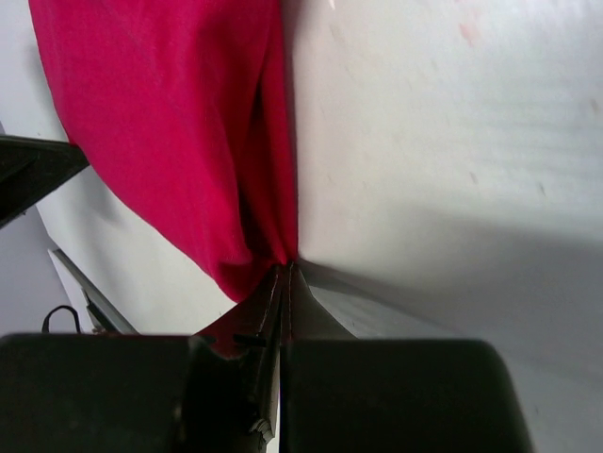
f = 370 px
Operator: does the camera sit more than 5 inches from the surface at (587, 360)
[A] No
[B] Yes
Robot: A
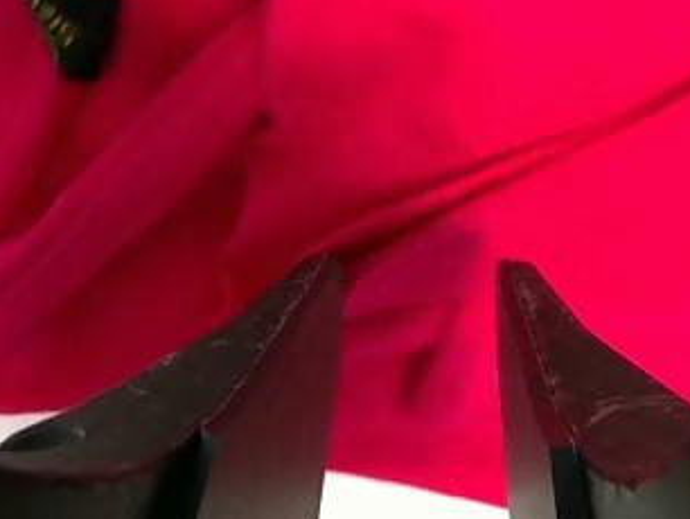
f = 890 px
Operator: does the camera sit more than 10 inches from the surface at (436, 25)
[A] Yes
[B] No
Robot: B
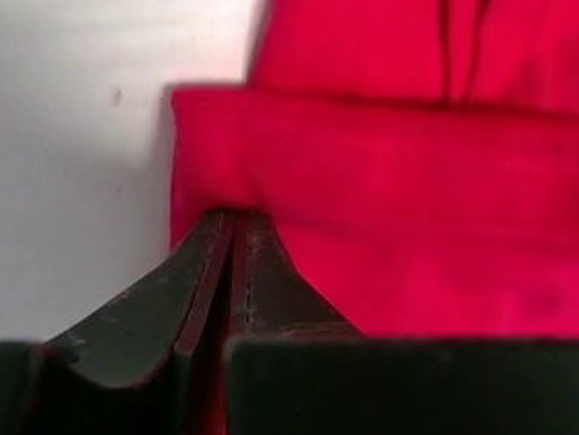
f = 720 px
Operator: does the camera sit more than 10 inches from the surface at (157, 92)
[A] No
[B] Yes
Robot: A
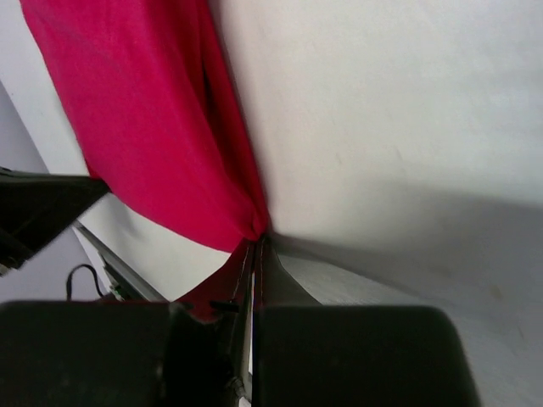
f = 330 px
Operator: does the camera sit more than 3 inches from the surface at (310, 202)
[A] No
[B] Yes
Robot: B
